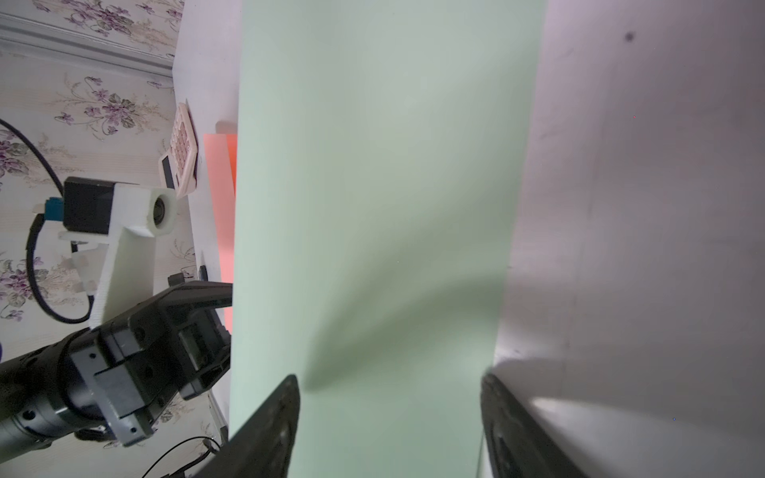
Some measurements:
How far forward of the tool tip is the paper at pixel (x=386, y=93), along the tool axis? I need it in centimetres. 2.9 cm.
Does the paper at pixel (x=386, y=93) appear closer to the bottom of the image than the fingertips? No.
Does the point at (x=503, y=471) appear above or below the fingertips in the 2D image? Below.
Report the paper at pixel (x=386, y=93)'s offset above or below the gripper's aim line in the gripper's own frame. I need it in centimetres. 8.8 cm up.
